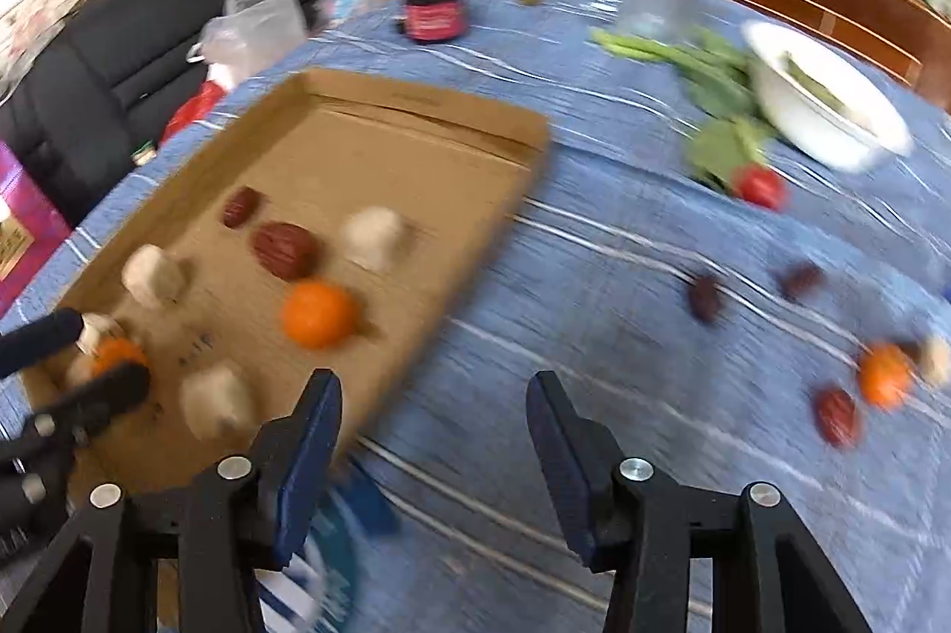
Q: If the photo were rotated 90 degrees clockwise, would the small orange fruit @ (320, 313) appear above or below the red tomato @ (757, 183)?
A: Above
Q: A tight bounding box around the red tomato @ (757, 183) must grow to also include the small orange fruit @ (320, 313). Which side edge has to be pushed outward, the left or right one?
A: Left
